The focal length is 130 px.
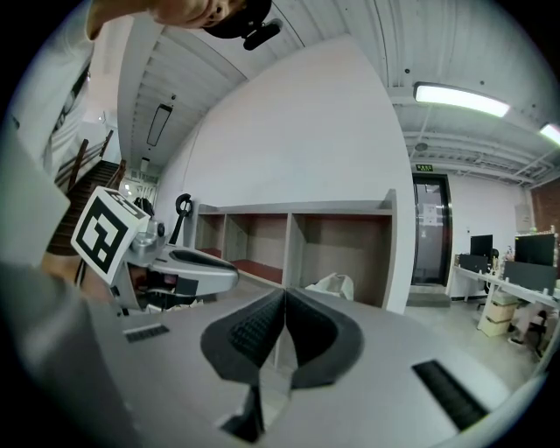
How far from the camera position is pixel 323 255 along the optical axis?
1.384 feet

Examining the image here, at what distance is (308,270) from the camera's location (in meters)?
0.44

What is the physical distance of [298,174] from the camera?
50.3 cm

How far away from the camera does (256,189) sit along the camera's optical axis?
61.6 cm

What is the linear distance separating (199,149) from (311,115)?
4.421 ft

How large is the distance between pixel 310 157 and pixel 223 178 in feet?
1.95

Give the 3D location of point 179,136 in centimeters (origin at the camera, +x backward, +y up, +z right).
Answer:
(-196.9, 174.2, -206.3)

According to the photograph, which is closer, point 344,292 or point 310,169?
point 344,292

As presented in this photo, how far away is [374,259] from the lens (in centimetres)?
33.5

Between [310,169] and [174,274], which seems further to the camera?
[310,169]

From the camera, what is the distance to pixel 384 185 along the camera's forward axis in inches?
13.29

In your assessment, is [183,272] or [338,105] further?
[338,105]

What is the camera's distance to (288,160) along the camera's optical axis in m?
0.54

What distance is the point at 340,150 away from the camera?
16.55 inches

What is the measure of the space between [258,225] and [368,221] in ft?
1.42

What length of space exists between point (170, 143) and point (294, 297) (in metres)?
3.69

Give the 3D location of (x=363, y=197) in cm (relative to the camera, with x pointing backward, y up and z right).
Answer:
(-37.0, 8.0, 24.8)

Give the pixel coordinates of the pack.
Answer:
(331, 286)
